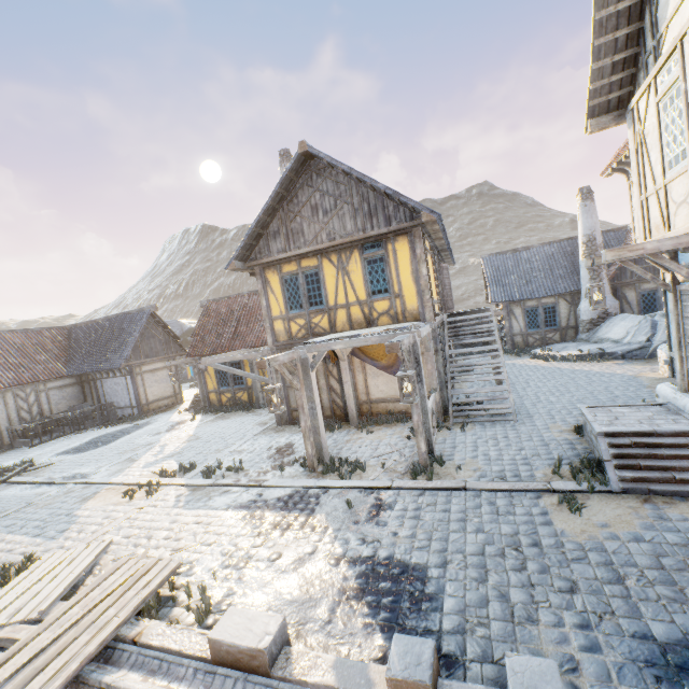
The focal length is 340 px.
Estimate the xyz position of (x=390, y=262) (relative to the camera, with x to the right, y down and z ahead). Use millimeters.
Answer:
(1430, -2574, 10766)

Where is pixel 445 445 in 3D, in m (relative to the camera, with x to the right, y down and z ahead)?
(2.54, 2.54, 8.68)

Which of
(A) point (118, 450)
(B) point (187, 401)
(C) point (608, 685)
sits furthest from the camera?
(B) point (187, 401)

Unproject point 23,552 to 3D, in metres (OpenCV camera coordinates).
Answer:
(-6.39, 4.15, 6.86)

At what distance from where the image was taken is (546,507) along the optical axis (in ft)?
18.3

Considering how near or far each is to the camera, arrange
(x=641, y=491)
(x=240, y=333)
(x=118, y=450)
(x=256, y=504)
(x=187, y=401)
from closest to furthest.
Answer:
(x=641, y=491), (x=256, y=504), (x=118, y=450), (x=240, y=333), (x=187, y=401)

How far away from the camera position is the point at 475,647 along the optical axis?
3.53 m

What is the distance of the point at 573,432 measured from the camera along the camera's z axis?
8203 millimetres

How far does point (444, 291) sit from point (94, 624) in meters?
14.5

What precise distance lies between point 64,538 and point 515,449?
32.3ft

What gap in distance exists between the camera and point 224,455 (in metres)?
10.6

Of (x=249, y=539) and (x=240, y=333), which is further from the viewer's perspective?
(x=240, y=333)

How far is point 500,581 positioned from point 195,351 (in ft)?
53.6

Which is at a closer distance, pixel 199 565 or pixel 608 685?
pixel 608 685

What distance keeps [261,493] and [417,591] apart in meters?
4.36

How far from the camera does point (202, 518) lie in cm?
704

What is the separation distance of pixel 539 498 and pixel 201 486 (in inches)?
294

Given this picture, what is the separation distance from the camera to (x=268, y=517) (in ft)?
21.9

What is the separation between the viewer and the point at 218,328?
58.6 feet

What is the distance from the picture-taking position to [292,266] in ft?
39.0

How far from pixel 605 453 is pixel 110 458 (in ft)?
47.9

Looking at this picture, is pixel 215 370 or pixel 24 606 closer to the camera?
pixel 24 606

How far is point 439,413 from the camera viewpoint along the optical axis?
10438mm
